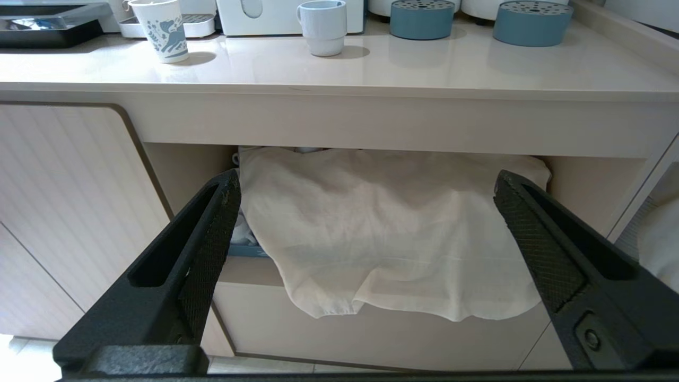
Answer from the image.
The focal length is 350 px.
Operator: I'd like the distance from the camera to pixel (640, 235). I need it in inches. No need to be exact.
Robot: 28 in
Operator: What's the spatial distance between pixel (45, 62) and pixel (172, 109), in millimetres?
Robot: 286 mm
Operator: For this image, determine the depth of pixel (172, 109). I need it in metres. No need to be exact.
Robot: 0.53 m
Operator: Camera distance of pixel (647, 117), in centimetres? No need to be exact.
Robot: 46 cm
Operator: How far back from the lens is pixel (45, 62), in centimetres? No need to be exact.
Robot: 60 cm
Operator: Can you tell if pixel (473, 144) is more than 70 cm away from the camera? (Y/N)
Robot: N
